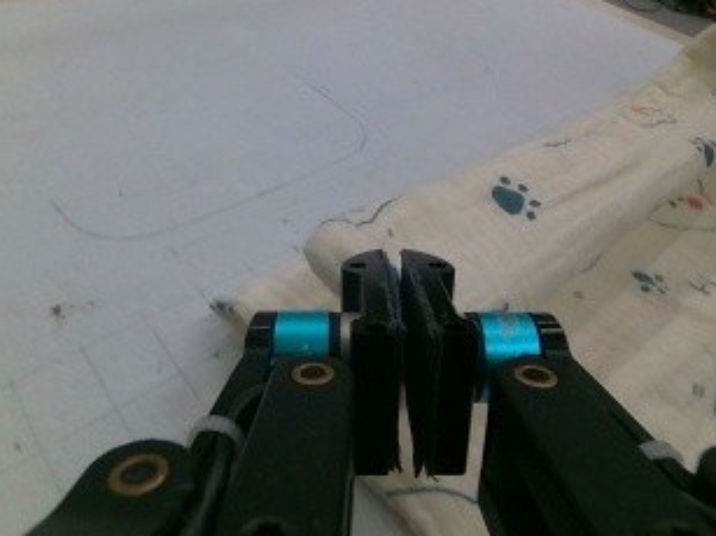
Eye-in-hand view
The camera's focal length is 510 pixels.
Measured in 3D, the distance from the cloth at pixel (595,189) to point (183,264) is 158 millimetres.
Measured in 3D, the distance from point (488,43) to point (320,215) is 236 millimetres.
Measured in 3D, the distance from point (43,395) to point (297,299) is 77 millimetres.
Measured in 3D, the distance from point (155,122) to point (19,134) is 56 millimetres.
